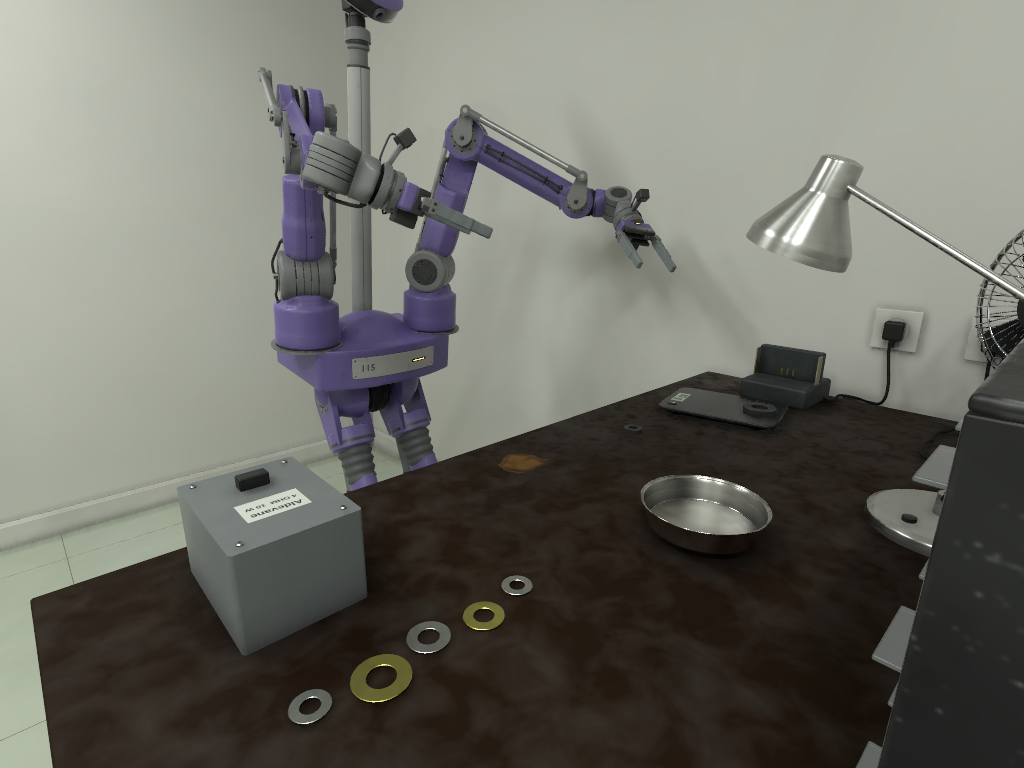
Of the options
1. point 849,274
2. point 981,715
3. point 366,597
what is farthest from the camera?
point 849,274

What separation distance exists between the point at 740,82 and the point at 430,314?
0.934m

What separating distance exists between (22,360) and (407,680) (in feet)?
7.295

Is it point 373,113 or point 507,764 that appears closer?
point 507,764

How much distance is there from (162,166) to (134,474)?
122.2 cm

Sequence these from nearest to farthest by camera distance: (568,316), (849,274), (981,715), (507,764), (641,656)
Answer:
(981,715)
(507,764)
(641,656)
(849,274)
(568,316)

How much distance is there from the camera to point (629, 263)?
1.590 metres

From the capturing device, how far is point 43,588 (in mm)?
1779

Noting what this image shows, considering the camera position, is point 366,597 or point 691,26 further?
point 691,26

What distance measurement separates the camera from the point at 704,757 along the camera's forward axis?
38.6cm

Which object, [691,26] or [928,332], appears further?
[691,26]

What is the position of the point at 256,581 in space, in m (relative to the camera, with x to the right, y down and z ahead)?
(-0.218, 0.168, 0.466)

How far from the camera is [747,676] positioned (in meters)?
0.456

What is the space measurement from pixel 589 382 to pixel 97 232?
185.2 centimetres

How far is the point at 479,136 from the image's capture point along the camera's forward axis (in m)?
1.336

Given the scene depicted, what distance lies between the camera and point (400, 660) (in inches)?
18.36

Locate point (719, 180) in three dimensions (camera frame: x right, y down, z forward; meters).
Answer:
(0.514, -0.504, 1.356)

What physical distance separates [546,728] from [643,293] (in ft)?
4.341

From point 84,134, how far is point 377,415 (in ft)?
5.355

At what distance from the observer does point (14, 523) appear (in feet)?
6.526

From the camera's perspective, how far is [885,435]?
997 millimetres

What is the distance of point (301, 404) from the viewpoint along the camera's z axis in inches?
104.46

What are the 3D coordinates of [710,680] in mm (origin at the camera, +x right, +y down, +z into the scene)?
(164, 245, 452)
